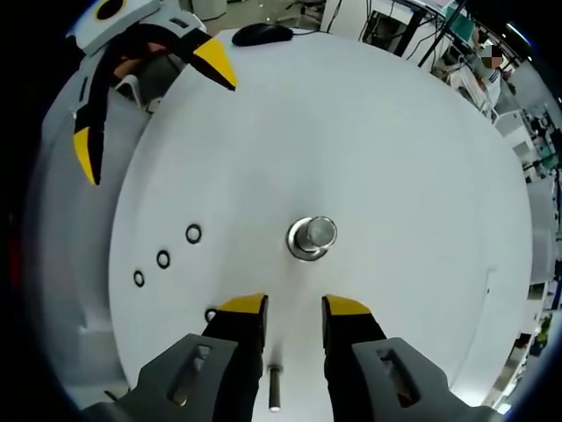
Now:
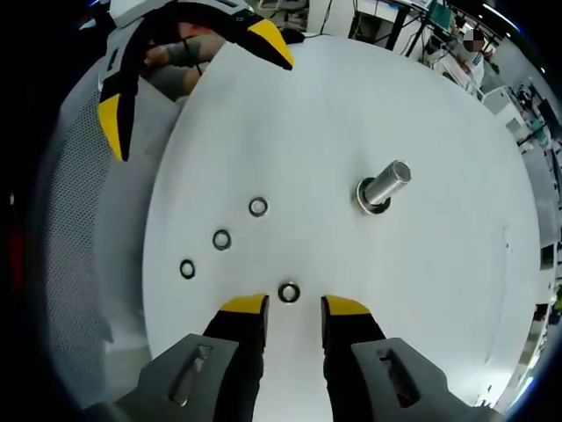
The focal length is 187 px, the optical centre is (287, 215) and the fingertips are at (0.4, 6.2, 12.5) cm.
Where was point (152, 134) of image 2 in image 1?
[123, 140]
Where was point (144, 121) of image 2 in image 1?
[116, 130]
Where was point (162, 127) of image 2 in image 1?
[132, 133]
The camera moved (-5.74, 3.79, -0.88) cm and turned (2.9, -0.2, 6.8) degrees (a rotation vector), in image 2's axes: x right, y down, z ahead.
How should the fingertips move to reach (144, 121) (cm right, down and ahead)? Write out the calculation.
Match in image 1: (116, 130)
Lens distortion: large, but it has little effect on this depth
Without the rotation = (116, 130) rotated by (-2.9, 0.2, -6.8) degrees = (112, 162)
Shift in y = 162 - 121 = 41 px
Pixels from centre = 162 - 215 = -53 px
Depth = (focal length * move down - pixels from centre * move ahead) / shift = (187 * 3.79 - (-53) * (-0.88)) / 41 = (708.73 - 46.64) / 41 = 662.09 / 41 = 16.1 cm
Right of the camera ≈ -18.1 cm
Down from the camera ≈ -11.8 cm
Offset = (right, down, depth) - fingertips = (-18.1, -11.8, 16.1) - (0.4, 6.2, 12.5) = (-18.5, -18.0, 3.6) cm
Is that point where the fingertips would close? no
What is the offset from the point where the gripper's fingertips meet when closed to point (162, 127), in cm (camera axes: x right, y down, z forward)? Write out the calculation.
Match in image 1: (132, 133)
Lens distortion: large, but it has little effect on this depth
Without the rotation = (132, 133) rotated by (-2.9, 0.2, -6.8) degrees = (128, 163)
Shift in y = 163 - 127 = 36 px
Pixels from centre = 163 - 215 = -52 px
Depth = (focal length * move down - pixels from centre * move ahead) / shift = (187 * 3.79 - (-52) * (-0.88)) / 36 = (708.73 - 45.76) / 36 = 662.97 / 36 = 18.4 cm
Right of the camera ≈ -16.4 cm
Down from the camera ≈ -11.6 cm
Offset = (right, down, depth) - fingertips = (-16.4, -11.6, 18.4) - (0.4, 6.2, 12.5) = (-16.8, -17.8, 5.9) cm
Is that point where the fingertips would close? no
